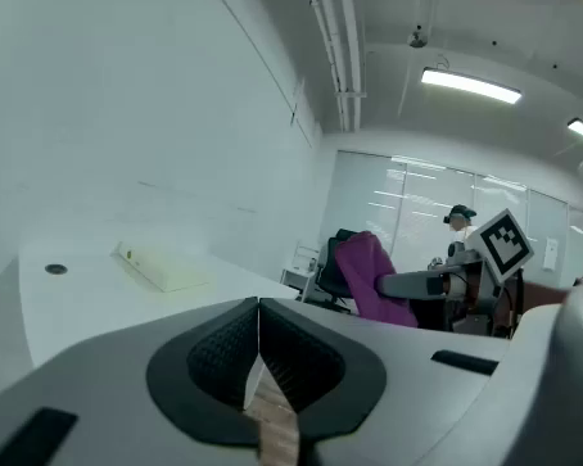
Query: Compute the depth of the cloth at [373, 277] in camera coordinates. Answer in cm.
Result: Roughly 23.8 centimetres.
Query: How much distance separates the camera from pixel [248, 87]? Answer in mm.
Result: The depth is 1058 millimetres.
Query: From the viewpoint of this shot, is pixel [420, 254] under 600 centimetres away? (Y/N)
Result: Y
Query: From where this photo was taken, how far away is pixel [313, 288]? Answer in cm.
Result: The camera is 315.6 centimetres from pixel [313, 288].
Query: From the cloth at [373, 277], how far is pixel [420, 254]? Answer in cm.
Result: 323.2 centimetres or so.
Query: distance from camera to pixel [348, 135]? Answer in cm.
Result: About 304.4 centimetres from the camera.
